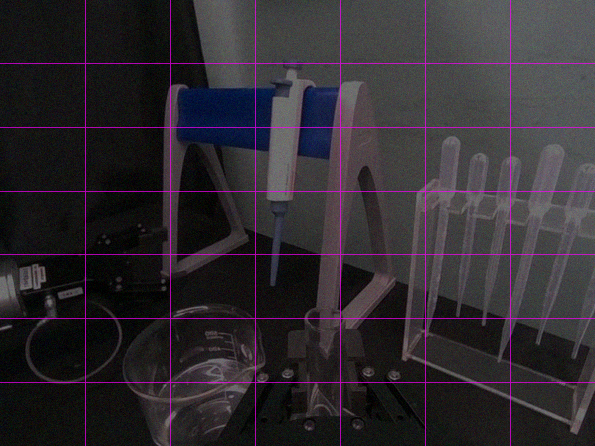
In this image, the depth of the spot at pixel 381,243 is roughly 18.2 in.
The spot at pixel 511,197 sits 11.2 in from the camera.
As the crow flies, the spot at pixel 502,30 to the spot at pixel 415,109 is 7.3 in.
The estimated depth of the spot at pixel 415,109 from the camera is 28.0 in.
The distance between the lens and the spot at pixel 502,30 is 22.7 in.
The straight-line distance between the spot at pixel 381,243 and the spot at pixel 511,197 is 7.6 in.
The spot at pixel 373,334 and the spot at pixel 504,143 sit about 17.1 in from each other.
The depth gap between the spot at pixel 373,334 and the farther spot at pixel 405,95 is 11.1 in.
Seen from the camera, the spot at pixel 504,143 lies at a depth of 25.0 in.
